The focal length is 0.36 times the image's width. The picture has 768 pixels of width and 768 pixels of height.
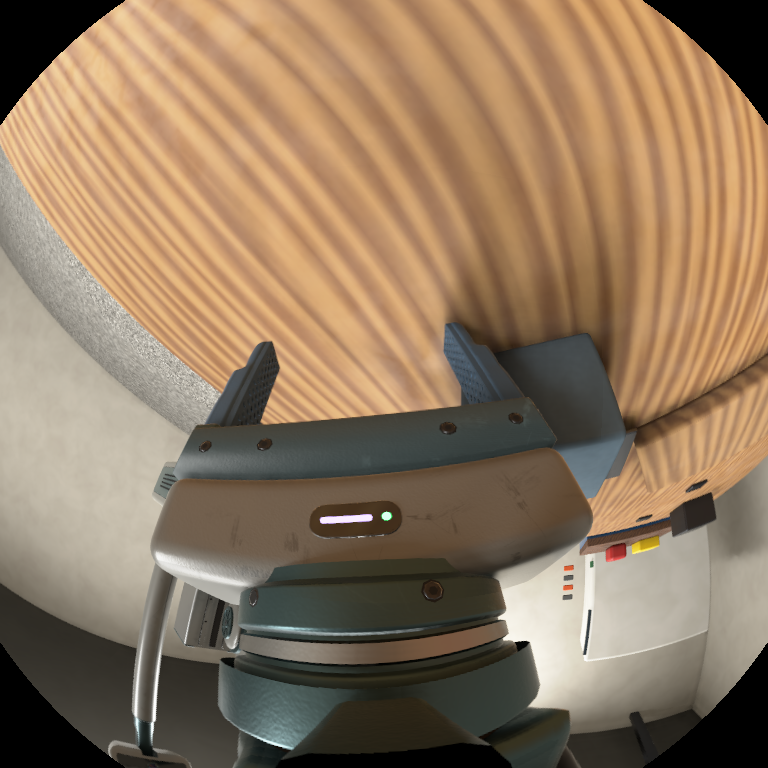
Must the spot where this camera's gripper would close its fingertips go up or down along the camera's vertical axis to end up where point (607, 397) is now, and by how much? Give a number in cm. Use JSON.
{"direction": "down", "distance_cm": 3.0}

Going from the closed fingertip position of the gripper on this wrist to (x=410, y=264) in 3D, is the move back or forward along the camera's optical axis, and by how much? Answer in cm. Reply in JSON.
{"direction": "back", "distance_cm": 2.6}

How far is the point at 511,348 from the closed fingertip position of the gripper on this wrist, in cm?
9.7

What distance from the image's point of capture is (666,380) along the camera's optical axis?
14.8 cm

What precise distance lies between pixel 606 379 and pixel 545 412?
0.041 m

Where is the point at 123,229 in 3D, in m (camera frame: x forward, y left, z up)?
(0.123, 0.201, 0.119)

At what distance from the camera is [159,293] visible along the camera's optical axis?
0.174 m

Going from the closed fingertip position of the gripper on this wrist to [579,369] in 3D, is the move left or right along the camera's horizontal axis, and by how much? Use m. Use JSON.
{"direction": "right", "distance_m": 0.123}

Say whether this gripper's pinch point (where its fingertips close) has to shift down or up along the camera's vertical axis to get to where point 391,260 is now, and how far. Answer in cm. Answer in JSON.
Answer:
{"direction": "up", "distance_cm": 4.1}

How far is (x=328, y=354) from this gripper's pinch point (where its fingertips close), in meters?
0.048

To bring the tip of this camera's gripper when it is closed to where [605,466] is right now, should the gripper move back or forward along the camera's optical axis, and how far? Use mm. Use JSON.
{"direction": "back", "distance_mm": 42}

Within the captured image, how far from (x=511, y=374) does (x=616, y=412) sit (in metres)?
0.066

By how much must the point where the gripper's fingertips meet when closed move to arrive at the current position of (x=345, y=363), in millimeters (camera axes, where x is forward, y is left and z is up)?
(45, 14, -7)

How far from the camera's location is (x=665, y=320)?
0.113 m

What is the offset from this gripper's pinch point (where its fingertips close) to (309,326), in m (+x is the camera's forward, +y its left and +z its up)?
(0.021, 0.036, 0.016)

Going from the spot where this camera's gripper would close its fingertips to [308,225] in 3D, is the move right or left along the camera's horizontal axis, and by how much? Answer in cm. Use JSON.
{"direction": "left", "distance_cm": 2.4}

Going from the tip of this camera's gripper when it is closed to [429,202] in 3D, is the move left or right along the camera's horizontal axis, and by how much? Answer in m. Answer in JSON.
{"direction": "right", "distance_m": 0.035}

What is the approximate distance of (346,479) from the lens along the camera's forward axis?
6.2cm

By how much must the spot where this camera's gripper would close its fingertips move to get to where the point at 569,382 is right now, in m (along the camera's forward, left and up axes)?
(-0.034, -0.115, -0.022)

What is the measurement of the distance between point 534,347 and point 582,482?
9.3 cm
